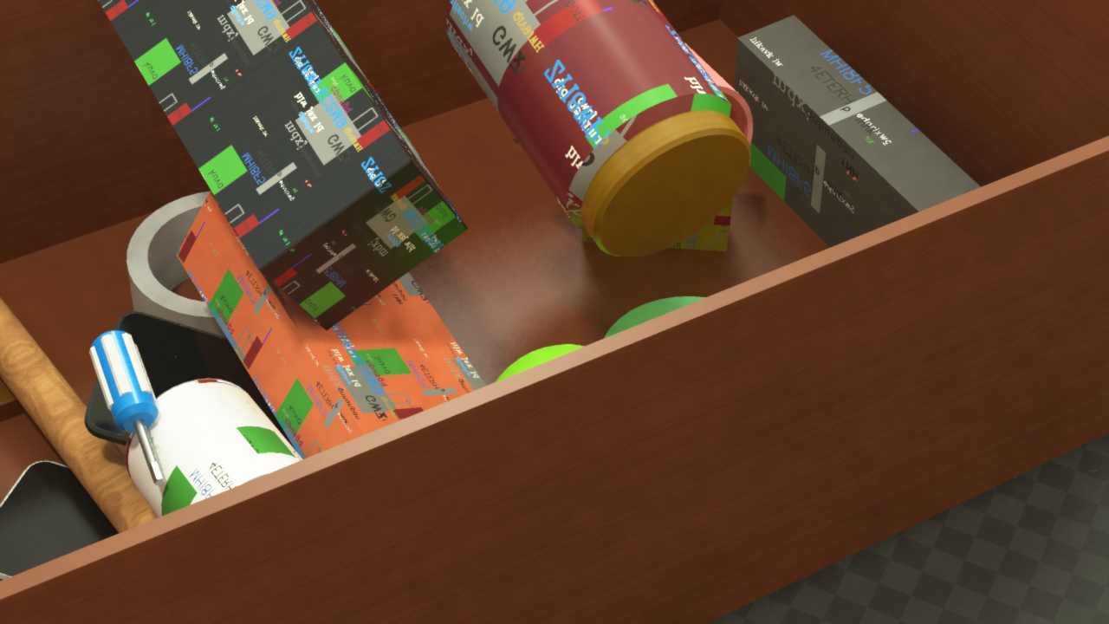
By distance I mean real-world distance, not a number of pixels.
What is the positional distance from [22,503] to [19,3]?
0.822ft

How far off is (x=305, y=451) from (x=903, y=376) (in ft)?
0.90

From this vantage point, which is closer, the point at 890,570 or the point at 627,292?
the point at 890,570

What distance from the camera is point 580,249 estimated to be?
3.833 feet

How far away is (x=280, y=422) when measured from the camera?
3.142ft

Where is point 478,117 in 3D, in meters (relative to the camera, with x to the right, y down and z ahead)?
(-0.046, -0.117, 1.247)

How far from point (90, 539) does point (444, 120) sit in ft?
1.21

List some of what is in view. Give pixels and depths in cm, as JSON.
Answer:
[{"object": "jar", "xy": [607, 113], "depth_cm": 89.4}]

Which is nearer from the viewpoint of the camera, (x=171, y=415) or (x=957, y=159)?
(x=171, y=415)

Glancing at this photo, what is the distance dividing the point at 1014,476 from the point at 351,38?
43.8 centimetres

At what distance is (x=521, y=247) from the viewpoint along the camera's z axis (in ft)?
3.83

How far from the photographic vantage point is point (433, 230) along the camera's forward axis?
0.94 m

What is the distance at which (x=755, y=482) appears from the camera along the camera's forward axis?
3.049 feet

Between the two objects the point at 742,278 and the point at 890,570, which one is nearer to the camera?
the point at 890,570

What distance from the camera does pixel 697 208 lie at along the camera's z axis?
3.072ft

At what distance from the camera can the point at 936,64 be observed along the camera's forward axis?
1.14 metres

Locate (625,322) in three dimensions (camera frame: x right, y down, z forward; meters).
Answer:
(0.038, 0.006, 1.094)

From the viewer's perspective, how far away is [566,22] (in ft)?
3.01
